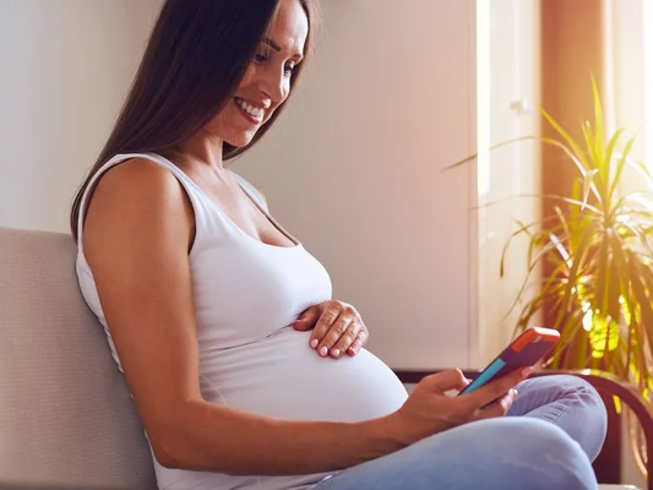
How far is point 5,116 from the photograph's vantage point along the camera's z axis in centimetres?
147

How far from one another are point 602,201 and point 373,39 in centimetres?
72

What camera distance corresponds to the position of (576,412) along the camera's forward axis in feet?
4.40

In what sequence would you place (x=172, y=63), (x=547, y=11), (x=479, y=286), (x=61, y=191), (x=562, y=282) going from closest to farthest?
(x=172, y=63) → (x=61, y=191) → (x=479, y=286) → (x=562, y=282) → (x=547, y=11)

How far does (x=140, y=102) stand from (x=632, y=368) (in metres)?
1.58

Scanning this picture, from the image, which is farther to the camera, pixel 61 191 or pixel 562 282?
pixel 562 282

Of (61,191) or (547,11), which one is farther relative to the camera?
(547,11)

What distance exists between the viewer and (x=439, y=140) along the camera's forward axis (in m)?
2.08

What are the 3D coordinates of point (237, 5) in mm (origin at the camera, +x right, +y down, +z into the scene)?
(-126, -338, 1294)

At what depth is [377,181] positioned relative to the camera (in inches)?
83.4

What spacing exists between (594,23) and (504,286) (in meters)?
0.97

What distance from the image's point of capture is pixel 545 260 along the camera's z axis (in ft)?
9.52

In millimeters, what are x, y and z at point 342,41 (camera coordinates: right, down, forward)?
(37, -478, 2148)

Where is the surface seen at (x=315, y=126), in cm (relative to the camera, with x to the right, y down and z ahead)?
(-3, -28, 215)

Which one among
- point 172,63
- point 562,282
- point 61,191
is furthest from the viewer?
point 562,282

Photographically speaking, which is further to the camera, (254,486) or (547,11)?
(547,11)

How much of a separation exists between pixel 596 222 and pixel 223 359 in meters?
1.33

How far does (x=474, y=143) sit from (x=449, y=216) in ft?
0.56

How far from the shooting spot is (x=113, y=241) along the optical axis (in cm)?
112

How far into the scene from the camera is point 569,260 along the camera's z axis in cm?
232

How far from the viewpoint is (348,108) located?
2140 mm

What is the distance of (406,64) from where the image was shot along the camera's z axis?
2.11 metres

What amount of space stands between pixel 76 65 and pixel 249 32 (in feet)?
1.78
